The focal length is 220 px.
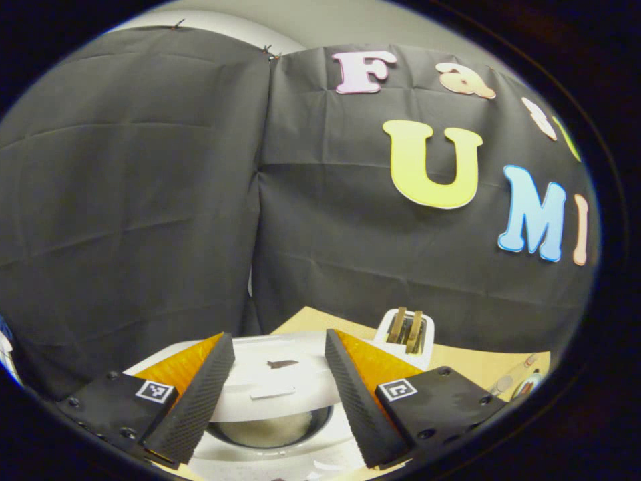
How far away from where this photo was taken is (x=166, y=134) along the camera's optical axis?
1.328 feet

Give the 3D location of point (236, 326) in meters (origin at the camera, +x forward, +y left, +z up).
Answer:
(0.740, 0.321, -0.394)

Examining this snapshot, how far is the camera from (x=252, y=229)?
2.320 feet

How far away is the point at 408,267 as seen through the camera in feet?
1.979

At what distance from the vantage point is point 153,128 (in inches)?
14.44

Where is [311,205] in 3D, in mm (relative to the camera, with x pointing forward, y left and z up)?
(679, 27, 128)

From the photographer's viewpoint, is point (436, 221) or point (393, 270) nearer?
point (436, 221)

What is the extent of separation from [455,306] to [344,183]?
0.568m

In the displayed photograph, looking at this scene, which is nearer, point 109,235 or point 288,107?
point 109,235

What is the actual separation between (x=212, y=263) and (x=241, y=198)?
10.31 inches

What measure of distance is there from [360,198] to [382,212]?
79 millimetres

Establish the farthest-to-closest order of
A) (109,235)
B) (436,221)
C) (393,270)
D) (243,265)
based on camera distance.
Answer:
(243,265)
(393,270)
(436,221)
(109,235)

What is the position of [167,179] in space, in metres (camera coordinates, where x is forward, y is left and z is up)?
(0.449, 0.406, 0.196)

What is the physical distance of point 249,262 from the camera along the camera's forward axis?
28.93 inches

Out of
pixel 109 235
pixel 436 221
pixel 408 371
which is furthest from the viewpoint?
pixel 436 221

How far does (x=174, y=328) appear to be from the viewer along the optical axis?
525 millimetres

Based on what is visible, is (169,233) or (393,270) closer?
(169,233)

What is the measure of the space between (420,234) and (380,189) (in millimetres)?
186

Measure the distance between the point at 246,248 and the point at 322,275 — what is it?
0.282 meters

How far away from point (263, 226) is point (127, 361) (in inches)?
30.89

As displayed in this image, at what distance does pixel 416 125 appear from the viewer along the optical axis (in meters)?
0.510

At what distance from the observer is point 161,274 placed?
481 millimetres

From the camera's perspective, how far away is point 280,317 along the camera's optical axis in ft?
2.728
